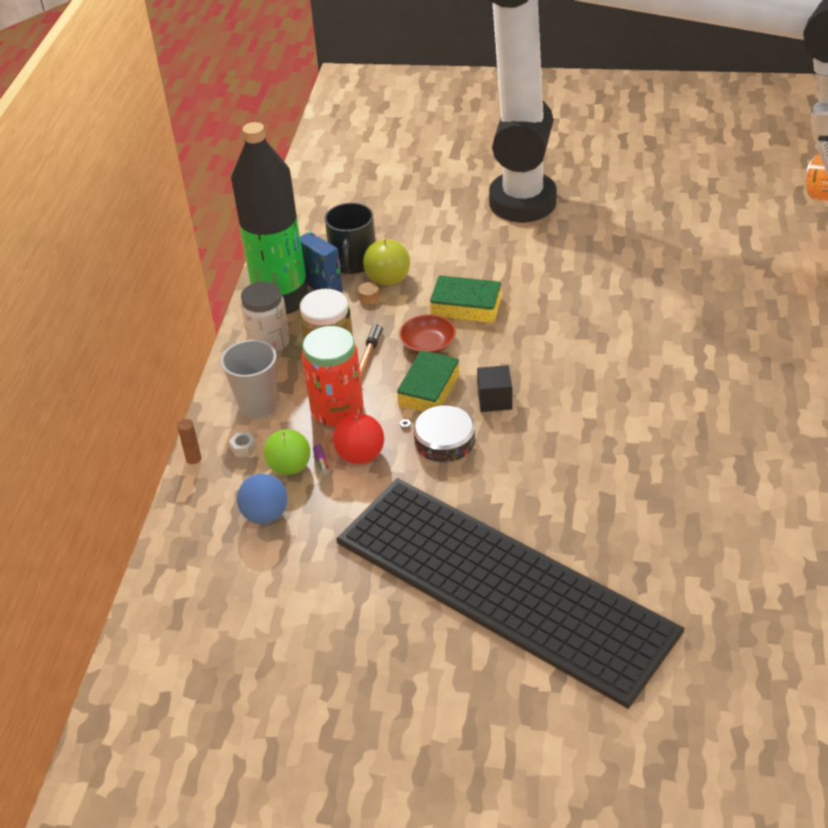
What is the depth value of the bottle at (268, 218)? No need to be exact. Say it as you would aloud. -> six feet
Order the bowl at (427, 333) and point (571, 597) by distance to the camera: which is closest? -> point (571, 597)
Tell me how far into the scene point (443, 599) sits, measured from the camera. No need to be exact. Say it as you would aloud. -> five feet
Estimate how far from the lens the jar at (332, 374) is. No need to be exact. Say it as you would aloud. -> six feet
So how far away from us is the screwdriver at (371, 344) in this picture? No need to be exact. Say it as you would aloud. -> six feet
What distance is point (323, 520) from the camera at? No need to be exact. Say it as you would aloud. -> five feet
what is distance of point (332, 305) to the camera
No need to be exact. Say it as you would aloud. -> six feet
